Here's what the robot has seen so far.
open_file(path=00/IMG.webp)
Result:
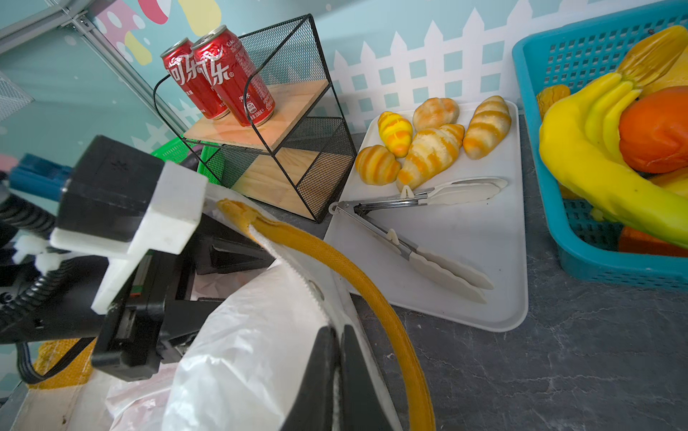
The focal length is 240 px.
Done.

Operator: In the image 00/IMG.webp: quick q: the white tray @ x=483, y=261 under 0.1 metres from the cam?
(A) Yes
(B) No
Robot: B
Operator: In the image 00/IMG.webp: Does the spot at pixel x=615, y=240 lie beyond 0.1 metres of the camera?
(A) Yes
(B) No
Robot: A
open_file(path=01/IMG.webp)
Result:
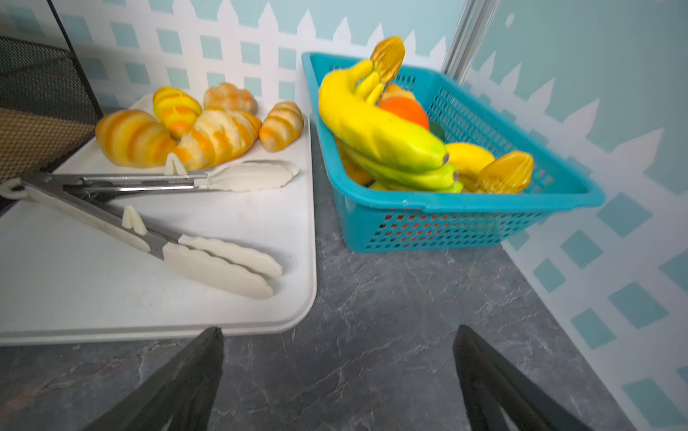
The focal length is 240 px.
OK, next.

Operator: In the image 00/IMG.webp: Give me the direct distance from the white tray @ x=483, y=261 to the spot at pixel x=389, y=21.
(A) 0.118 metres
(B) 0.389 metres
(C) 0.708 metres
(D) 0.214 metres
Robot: B
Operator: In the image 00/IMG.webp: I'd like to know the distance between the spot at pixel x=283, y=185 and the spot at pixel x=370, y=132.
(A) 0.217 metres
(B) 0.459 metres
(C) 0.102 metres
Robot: A
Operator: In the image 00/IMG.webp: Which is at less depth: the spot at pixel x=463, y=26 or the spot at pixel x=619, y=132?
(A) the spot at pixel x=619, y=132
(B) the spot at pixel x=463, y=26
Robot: A
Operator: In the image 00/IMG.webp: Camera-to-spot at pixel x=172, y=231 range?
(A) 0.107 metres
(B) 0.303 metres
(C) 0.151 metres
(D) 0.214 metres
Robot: A
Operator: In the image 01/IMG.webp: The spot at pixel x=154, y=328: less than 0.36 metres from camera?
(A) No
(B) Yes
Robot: B
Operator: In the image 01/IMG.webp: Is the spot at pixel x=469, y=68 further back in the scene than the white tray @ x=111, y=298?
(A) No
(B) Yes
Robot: B
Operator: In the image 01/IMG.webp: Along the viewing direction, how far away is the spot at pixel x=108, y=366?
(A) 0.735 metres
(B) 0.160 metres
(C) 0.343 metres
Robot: B
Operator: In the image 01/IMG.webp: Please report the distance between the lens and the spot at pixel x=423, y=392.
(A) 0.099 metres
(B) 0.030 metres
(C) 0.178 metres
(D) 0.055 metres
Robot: C
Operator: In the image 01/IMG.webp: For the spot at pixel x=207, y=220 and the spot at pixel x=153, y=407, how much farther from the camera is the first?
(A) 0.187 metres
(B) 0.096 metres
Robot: A
